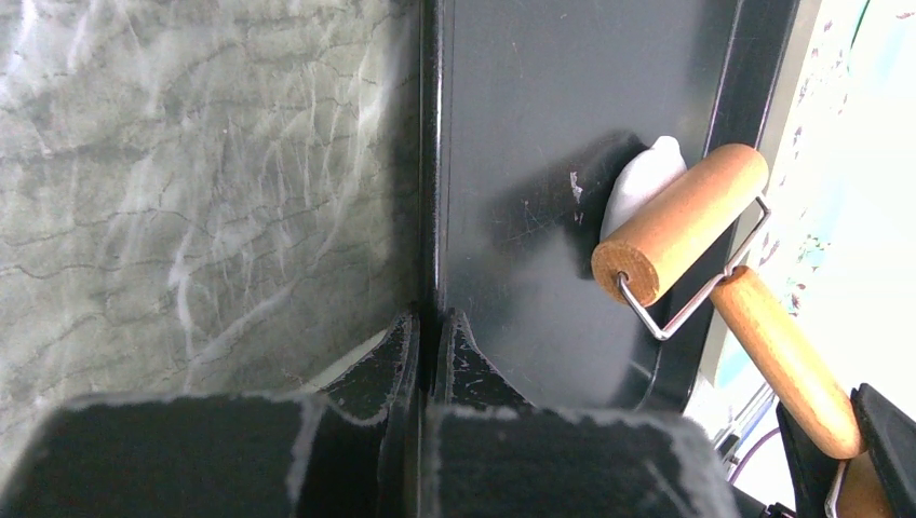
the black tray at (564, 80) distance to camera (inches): 6.8
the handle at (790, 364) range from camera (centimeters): 20.0
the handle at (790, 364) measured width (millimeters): 23
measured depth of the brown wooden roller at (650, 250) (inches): 7.1
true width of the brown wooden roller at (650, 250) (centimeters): 3.0
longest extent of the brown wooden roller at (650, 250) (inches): 3.6
